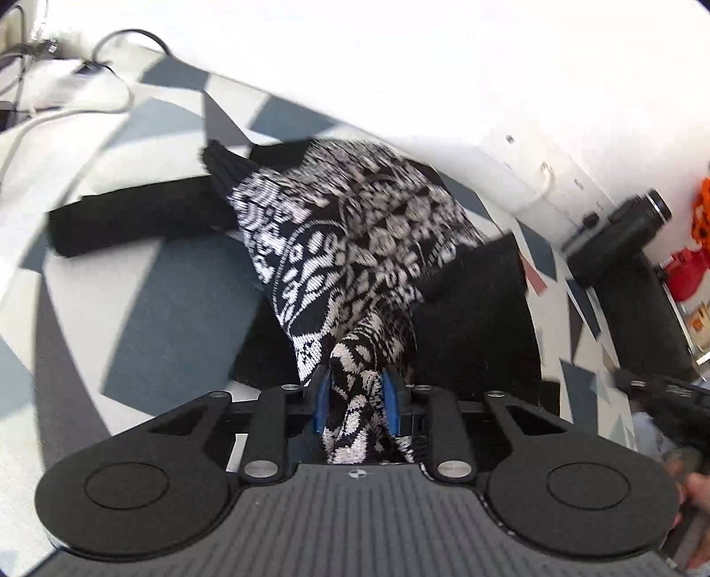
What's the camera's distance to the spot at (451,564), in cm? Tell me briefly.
The z-distance from the camera to the spot at (451,564) is 3.6cm.

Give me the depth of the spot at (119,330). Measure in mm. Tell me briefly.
Looking through the camera, the spot at (119,330) is about 164mm away.

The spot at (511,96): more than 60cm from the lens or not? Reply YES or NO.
NO

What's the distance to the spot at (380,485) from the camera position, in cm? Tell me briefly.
The estimated depth of the spot at (380,485) from the camera is 5.6cm.

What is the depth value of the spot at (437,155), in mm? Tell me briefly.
The distance between the lens and the spot at (437,155) is 463mm.

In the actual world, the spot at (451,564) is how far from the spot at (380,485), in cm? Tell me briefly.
The segment joining the spot at (451,564) and the spot at (380,485) has a length of 2.3cm.

